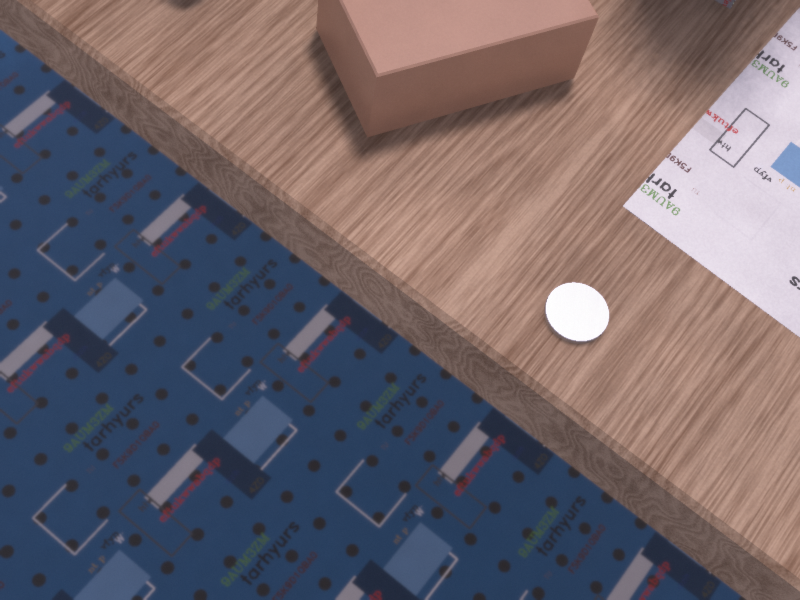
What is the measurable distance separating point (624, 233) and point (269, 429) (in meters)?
0.823

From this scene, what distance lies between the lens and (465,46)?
12.72 inches

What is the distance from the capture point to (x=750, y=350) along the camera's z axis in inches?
12.82

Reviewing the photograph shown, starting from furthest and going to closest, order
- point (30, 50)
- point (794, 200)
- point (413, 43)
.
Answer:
point (30, 50) → point (794, 200) → point (413, 43)

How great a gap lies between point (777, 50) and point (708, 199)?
0.067 meters

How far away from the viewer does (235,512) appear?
1.083m

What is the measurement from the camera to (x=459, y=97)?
0.343 meters

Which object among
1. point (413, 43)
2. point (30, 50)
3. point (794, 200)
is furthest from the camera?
point (30, 50)

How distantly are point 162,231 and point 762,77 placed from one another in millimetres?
915

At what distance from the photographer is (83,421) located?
1105 millimetres

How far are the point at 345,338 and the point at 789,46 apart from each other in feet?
2.721

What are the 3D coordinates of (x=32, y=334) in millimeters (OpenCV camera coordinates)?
(-369, 35, 1139)

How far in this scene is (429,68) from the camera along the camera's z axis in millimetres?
322

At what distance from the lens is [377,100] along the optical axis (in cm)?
32.6

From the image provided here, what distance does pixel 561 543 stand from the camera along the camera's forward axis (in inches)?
43.56

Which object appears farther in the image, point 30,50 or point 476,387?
point 30,50

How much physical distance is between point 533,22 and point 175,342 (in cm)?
87.4

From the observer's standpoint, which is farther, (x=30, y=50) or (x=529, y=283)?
(x=30, y=50)

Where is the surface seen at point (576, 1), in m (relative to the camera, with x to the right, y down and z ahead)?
(0.052, -0.088, 0.335)

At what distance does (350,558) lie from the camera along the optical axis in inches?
42.38

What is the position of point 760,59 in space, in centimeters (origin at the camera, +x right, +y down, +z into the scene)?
(11.9, -7.9, 37.4)

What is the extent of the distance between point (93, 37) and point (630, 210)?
6.78 inches

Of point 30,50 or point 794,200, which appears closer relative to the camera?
point 794,200
